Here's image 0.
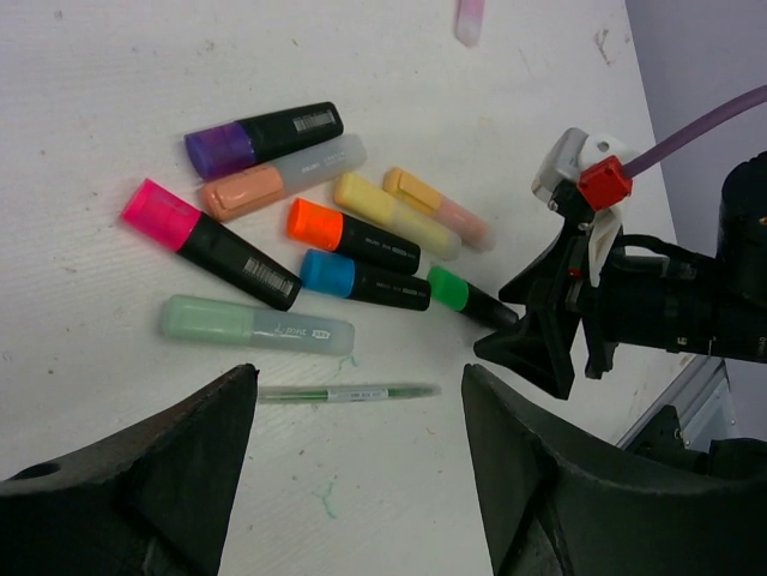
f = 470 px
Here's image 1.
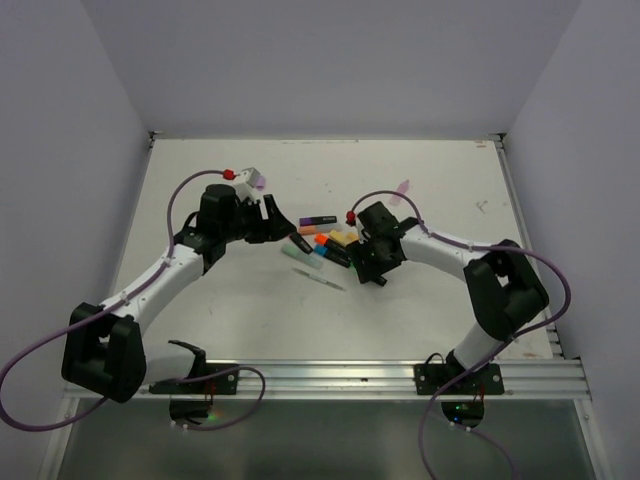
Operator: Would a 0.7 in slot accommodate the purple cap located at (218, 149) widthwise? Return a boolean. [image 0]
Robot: False
